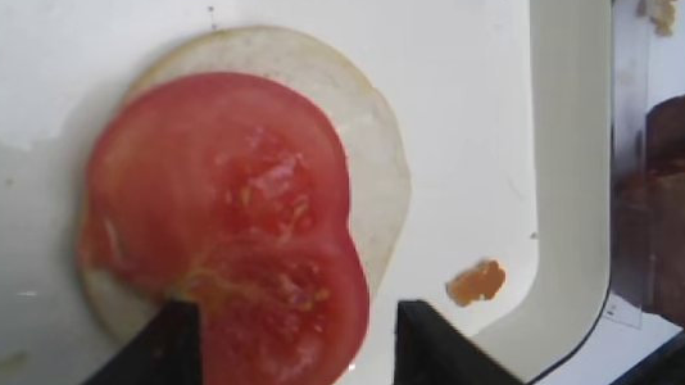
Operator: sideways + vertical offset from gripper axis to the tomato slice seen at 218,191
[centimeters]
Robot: It's 1.8 centimetres left and 2.2 centimetres up.
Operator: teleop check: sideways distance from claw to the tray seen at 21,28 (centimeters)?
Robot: Approximately 5.8 centimetres left.
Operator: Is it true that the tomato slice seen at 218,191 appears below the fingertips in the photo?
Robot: No.
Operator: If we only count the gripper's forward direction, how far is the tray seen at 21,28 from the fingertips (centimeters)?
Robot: 3.4 centimetres forward.
